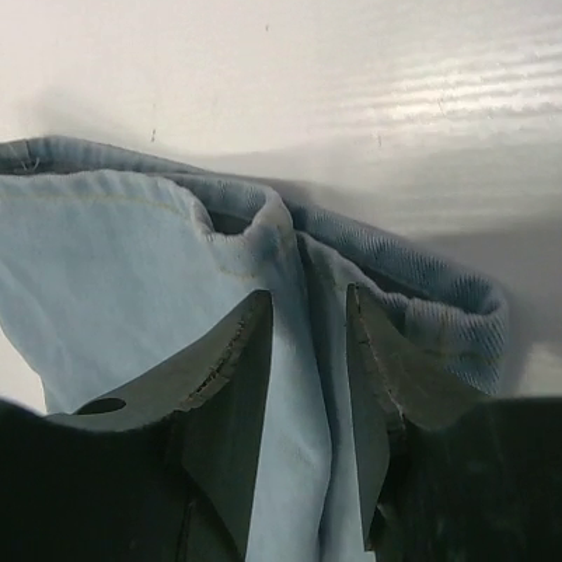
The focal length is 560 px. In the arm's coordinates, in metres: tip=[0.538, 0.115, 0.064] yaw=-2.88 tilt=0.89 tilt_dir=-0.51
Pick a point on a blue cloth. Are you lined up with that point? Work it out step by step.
Blue cloth: pixel (111, 254)
Where the gripper would land if it went straight down: (341, 286)
Error right in the image ≈ -0.118 m
Error up in the image ≈ -0.014 m (as if seen from straight overhead; perspective puts the point's pixel above the landing spot)
Image right, in the arm's axes = (cos(yaw), sin(yaw)) = (cos(-2.88), sin(-2.88)) = (-0.966, -0.259)
Image up, in the arm's axes = (-sin(yaw), cos(yaw)) = (0.259, -0.966)
Move = error right * image right + error up * image up = -0.118 * (-0.966, -0.259) + (-0.014) * (0.259, -0.966) = (0.110, 0.044) m
Goal = tip + move = (0.538, 0.115) + (0.110, 0.044) = (0.648, 0.159) m
Length of the move = sqrt(0.110^2 + 0.044^2) = 0.118 m
Lined up (within 0.02 m)? 0.118 >= 0.02, so no
